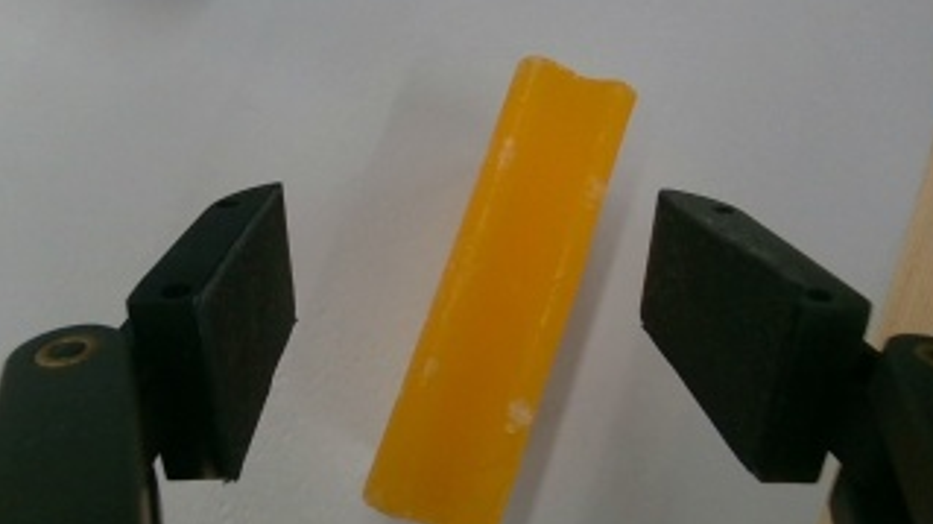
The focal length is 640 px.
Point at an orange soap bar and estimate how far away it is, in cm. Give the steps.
Position in the image: (481, 367)
Opposite edges: (427, 522), (575, 78)
Apparent size = √((575 − 427)² + (522 − 78)²) = 468 px
True size ≈ 10.0 cm
Depth = focal length × true size ÷ apparent size = 640 × 10.0 ÷ 468 = 13.7 cm
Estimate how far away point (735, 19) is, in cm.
21.3
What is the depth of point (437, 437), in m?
0.126
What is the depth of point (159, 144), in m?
0.208
